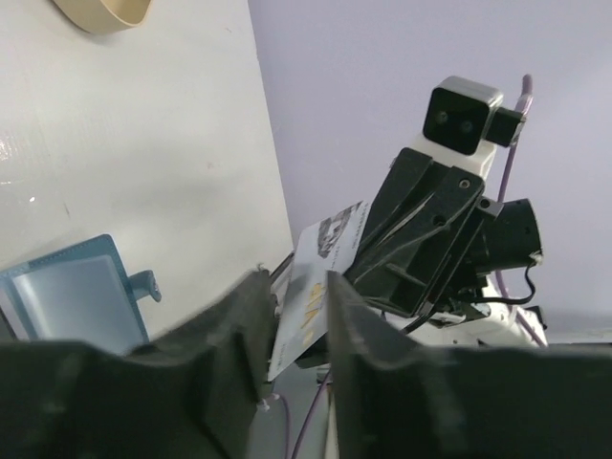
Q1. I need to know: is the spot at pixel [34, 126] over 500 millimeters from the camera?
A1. No

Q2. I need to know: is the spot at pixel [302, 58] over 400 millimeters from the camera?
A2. Yes

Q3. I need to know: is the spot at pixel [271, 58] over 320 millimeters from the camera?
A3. Yes

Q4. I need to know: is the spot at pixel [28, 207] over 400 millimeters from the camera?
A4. No

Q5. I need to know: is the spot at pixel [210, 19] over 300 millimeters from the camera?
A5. Yes

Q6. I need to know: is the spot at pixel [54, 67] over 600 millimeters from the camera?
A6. No

